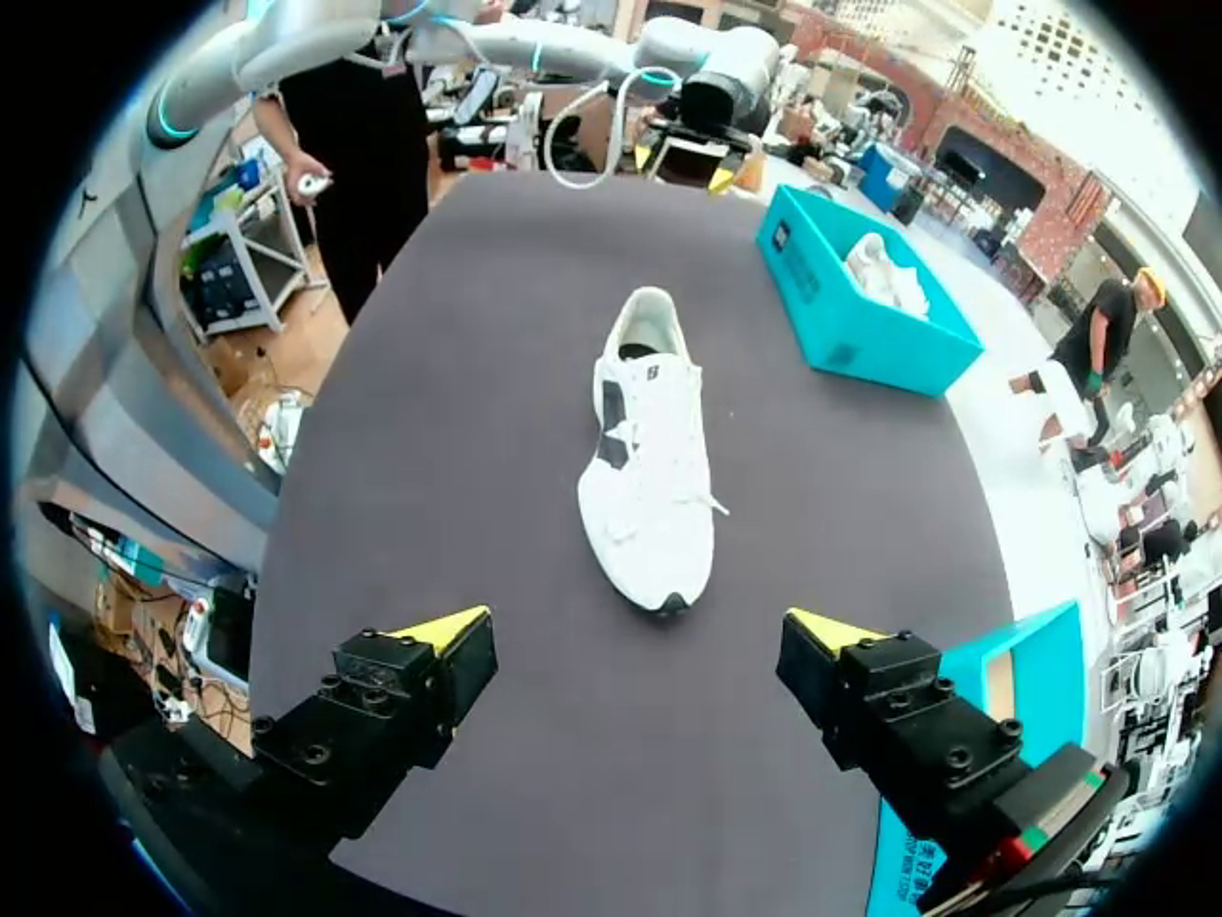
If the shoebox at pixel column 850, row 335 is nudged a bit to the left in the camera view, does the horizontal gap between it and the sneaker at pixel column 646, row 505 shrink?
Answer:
Yes.
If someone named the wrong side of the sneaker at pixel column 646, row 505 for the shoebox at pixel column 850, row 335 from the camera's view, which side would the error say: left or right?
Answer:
Left.
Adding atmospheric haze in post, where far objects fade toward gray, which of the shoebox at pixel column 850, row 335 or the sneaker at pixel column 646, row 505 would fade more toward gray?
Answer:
The shoebox.
